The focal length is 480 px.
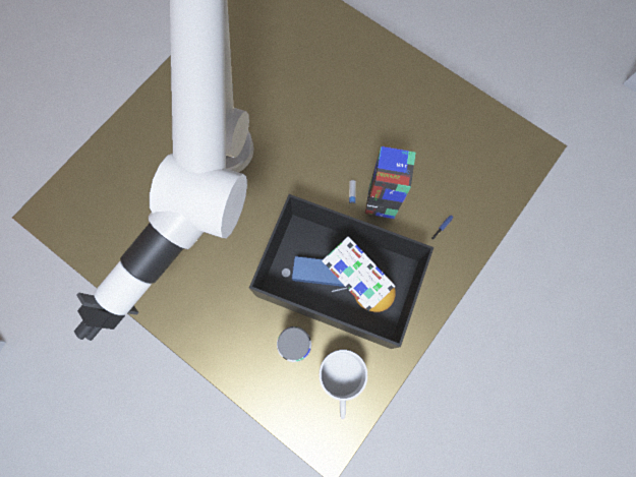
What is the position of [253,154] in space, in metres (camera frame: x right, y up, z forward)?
(-0.146, 0.193, 1.094)

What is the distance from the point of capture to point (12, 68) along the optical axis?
1895 mm

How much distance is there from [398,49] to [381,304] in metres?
0.64

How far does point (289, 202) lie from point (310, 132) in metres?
0.23

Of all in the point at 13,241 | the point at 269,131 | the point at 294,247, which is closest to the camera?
the point at 294,247

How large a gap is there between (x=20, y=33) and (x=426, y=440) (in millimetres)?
2178

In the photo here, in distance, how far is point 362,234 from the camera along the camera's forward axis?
3.271 feet

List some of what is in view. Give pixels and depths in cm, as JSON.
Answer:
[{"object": "mug", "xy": [343, 376], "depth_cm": 96.7}, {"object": "jar", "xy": [294, 344], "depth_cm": 87.7}, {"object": "box", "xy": [358, 274], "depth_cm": 86.2}]

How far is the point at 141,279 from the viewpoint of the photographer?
2.240 feet

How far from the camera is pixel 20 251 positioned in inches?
67.23

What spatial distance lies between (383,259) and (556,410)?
3.271 ft

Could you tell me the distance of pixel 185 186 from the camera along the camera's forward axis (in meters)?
0.65

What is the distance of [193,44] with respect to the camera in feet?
2.12

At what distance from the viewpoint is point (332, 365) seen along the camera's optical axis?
973 millimetres

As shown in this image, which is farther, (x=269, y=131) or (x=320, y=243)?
(x=269, y=131)

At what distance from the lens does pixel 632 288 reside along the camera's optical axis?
1.69 metres

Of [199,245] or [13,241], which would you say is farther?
[13,241]

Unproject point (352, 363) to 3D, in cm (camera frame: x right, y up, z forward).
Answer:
(7.0, -25.4, 97.4)
